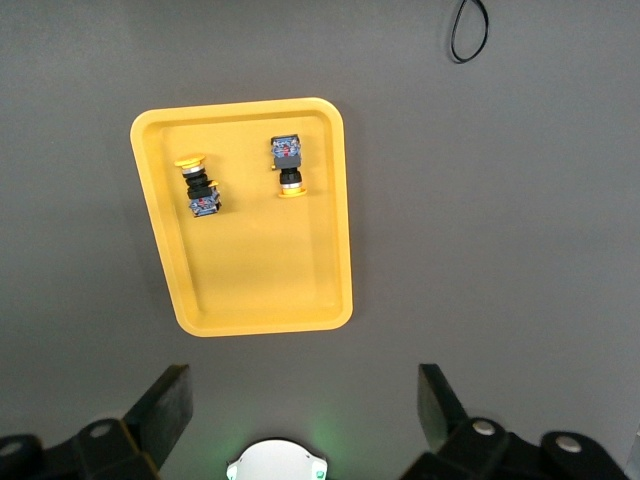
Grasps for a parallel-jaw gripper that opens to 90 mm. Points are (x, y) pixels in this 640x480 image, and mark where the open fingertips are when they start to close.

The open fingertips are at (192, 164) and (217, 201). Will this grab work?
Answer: No

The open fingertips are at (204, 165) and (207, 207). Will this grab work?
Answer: No

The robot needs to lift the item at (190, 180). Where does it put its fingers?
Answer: [[184, 187], [225, 179]]

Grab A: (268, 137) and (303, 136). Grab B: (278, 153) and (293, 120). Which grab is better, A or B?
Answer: A

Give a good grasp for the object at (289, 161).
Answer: [[266, 166], [309, 160]]

